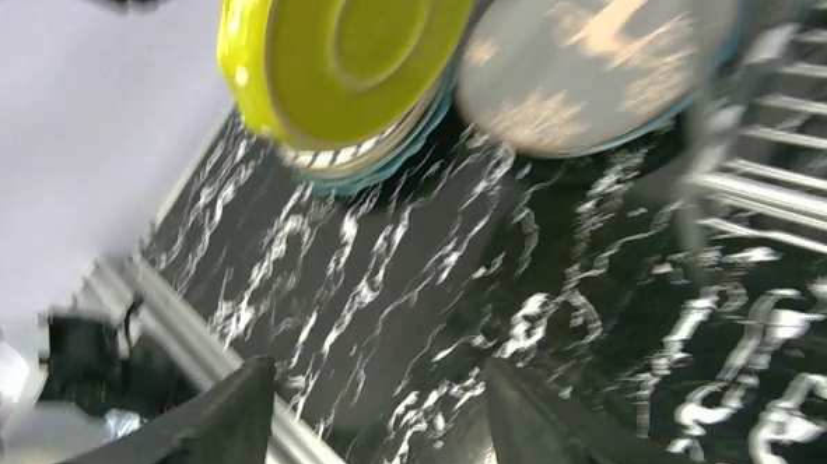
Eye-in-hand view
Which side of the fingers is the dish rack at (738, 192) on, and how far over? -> right: 0.184 metres
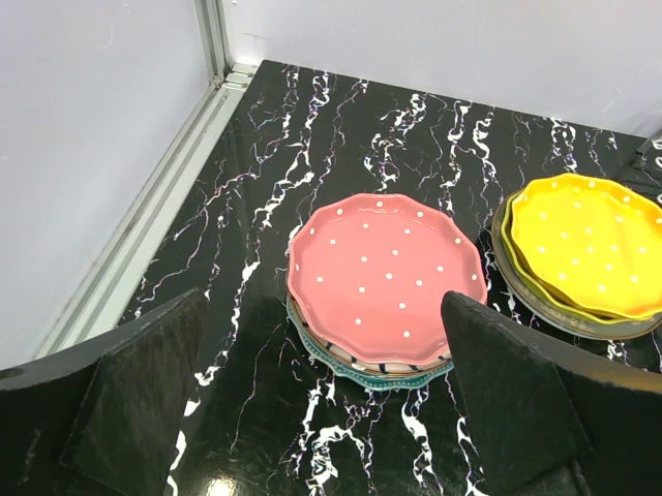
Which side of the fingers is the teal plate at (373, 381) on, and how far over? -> right: 0.040 metres
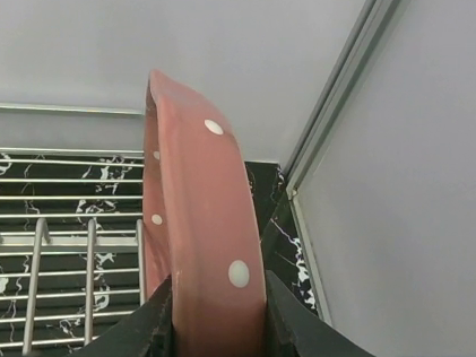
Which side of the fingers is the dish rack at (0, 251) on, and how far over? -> left: 0.249 metres
